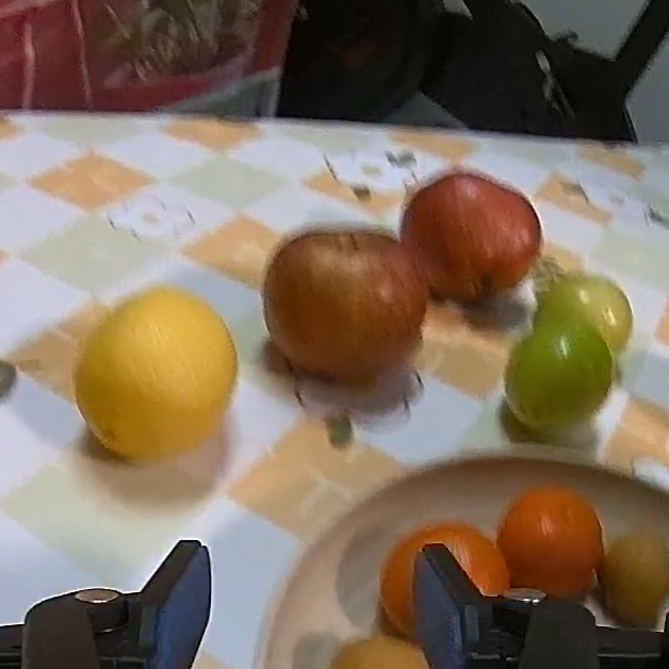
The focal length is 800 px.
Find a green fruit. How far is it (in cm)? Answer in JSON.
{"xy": [563, 366], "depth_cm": 30.5}
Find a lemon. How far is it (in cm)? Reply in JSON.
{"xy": [153, 371], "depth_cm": 25.1}
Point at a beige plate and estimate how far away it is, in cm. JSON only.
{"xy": [325, 602], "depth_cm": 23.0}
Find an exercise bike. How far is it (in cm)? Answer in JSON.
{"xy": [378, 34], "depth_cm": 137.4}
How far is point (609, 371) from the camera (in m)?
0.310
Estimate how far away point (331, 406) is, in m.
0.321
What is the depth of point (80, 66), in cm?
100.6
